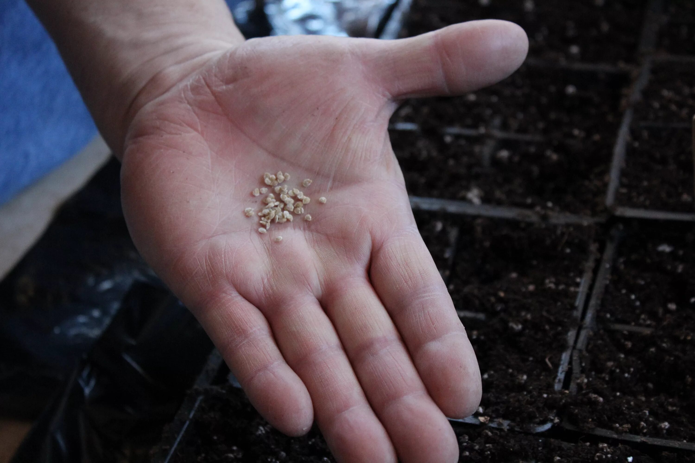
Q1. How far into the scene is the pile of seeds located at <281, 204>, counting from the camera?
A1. ~319 millimetres

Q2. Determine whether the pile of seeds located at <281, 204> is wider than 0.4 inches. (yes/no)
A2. Yes

